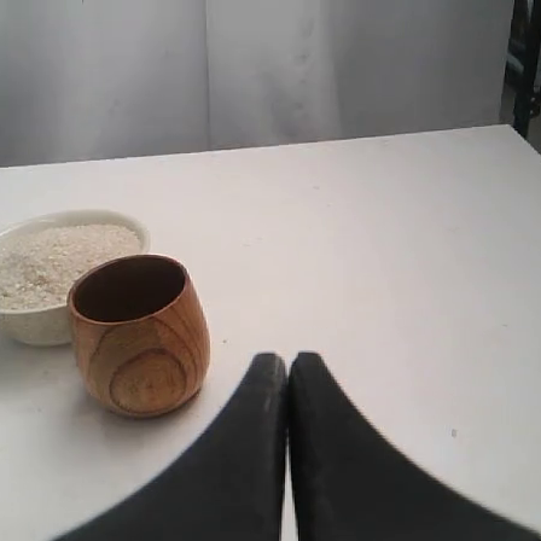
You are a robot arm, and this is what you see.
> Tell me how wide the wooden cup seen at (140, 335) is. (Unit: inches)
Around 3in across.
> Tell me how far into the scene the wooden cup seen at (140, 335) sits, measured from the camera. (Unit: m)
Approximately 0.31m.
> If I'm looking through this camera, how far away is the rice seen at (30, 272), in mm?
372mm from the camera.
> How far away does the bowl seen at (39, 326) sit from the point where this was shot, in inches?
Maybe 15in.
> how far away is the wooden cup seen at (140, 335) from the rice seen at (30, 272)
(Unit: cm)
approx 11cm
